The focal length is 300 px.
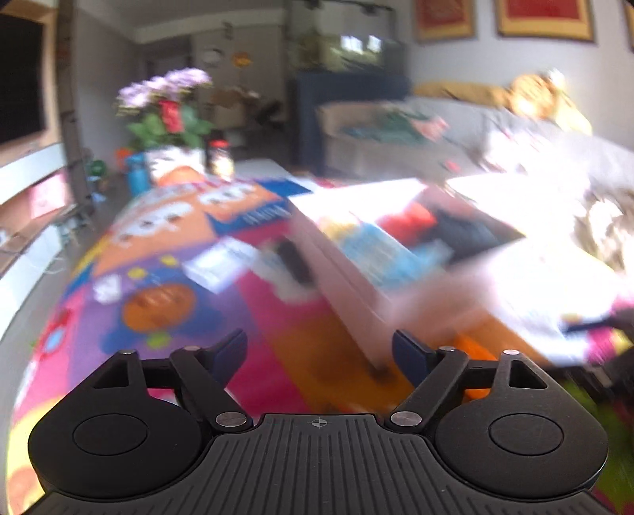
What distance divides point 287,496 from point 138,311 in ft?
0.96

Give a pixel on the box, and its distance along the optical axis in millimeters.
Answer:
(357, 292), 213 millimeters

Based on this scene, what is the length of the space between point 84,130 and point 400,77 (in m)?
2.99

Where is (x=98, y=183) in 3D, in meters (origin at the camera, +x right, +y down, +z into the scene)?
(-2.182, -0.772, 2.286)

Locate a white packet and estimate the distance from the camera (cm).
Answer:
[217, 261], 34.4 cm

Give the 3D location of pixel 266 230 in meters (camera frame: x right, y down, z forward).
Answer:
(-0.072, -0.043, 0.412)

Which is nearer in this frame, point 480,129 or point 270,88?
point 480,129

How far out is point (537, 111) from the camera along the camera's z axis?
40.58 inches

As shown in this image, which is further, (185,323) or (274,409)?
(185,323)

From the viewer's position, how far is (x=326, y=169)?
2123 mm

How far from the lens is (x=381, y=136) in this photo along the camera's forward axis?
149.7 centimetres

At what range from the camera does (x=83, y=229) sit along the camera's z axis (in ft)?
5.87

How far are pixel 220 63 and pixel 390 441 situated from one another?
5671 mm

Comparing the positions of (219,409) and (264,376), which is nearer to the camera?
(219,409)

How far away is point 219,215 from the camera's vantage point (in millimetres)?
441

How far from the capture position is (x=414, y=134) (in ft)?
4.71

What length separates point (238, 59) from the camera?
13.668 ft

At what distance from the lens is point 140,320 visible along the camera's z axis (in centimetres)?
25.8

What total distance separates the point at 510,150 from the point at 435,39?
144.3 cm
